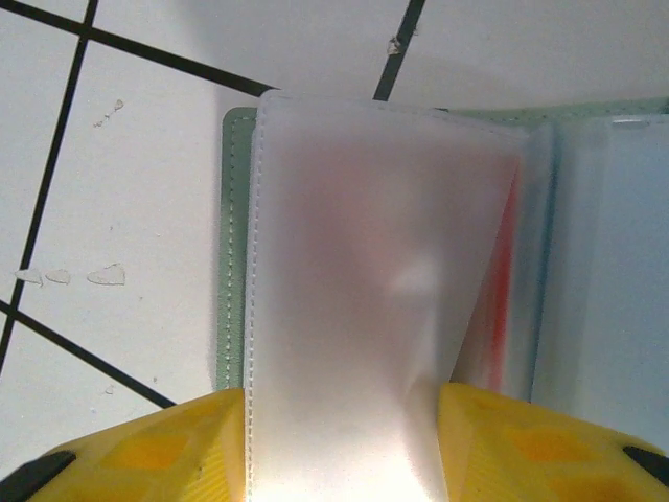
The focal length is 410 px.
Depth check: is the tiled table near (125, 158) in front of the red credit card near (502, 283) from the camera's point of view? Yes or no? No.
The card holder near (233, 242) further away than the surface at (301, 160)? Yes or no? Yes.
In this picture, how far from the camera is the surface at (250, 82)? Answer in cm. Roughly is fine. ~12 centimetres.
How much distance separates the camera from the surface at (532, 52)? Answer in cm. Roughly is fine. ~10 centimetres.
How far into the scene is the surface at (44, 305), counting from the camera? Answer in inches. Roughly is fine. ~6 inches.
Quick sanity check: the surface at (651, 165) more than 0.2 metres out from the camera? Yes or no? No.
